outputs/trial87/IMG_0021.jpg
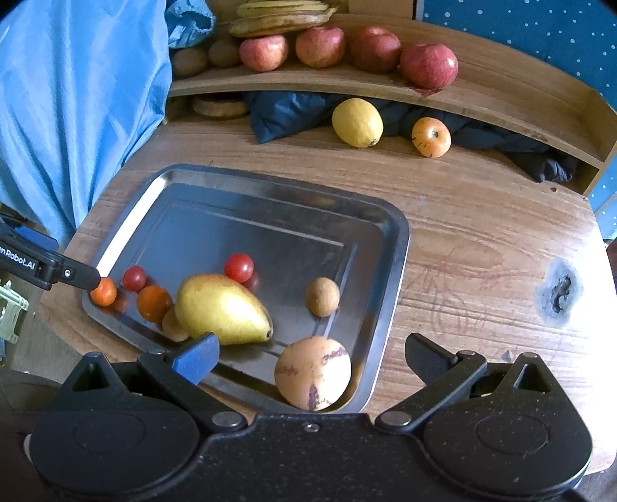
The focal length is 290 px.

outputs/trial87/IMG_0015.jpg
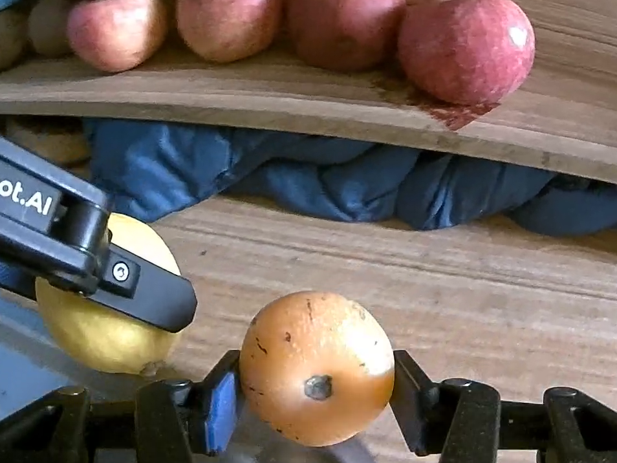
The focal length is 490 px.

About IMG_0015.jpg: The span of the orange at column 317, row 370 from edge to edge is 4.1 cm.
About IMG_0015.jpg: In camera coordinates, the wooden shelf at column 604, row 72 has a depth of 25.7 cm.
